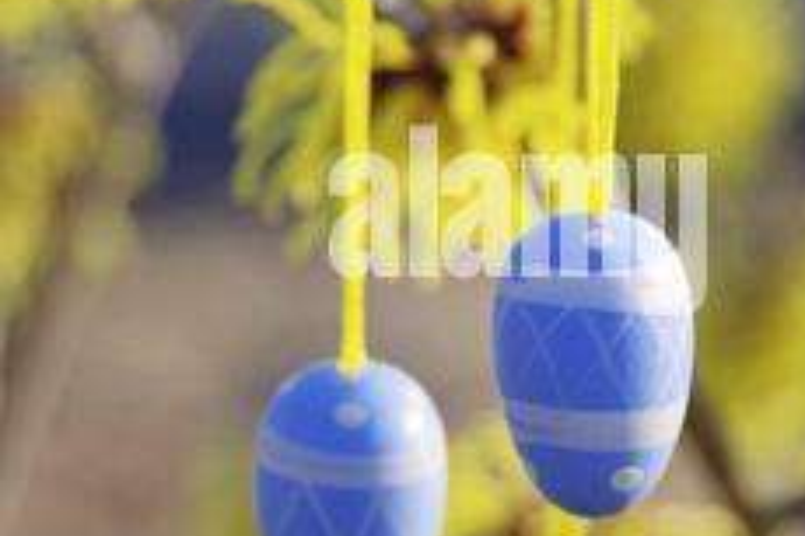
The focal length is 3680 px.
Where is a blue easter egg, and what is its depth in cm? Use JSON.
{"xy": [593, 359], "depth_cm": 38.1}
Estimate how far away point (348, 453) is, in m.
0.406
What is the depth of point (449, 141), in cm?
45.2
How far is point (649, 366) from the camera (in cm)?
38.4
